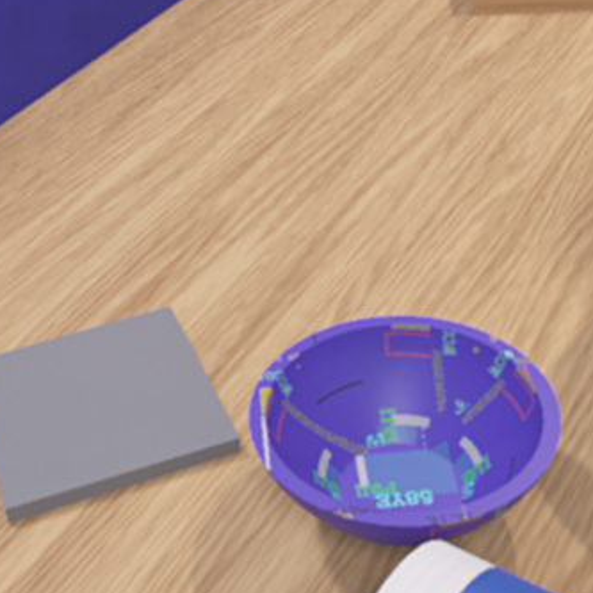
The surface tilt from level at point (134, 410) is 0°.
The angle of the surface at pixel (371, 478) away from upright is 90°.
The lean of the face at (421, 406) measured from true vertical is 39°.
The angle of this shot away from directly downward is 53°.
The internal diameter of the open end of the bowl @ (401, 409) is 3 inches.
